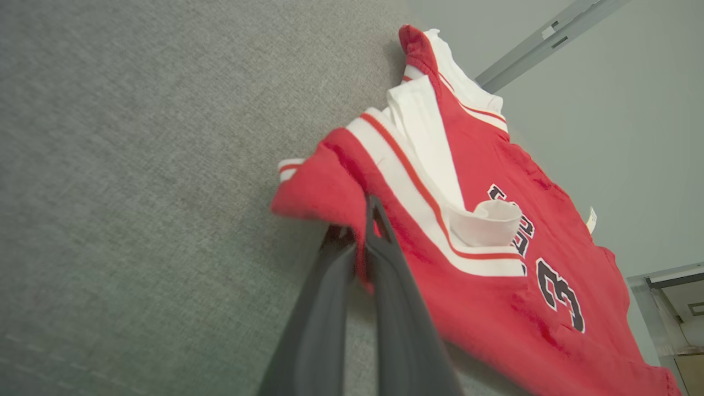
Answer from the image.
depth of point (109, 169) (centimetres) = 9
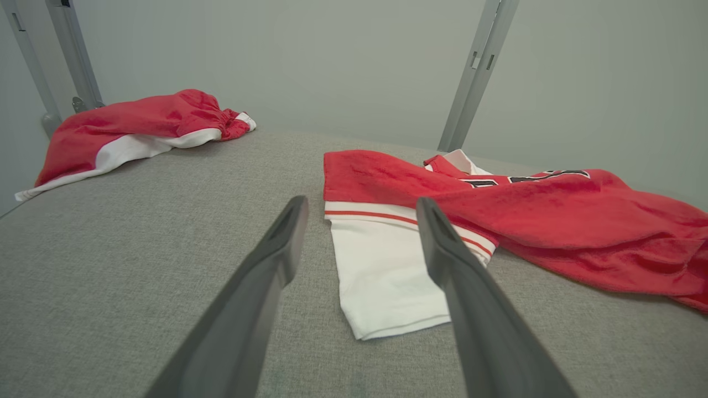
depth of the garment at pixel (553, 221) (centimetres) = 25
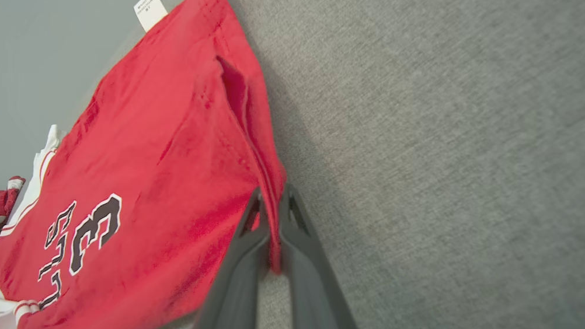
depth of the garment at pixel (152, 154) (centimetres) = 17
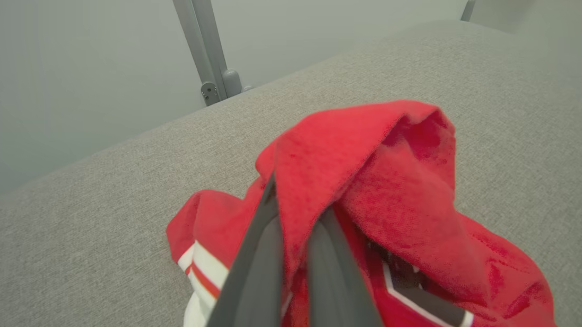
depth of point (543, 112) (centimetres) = 29
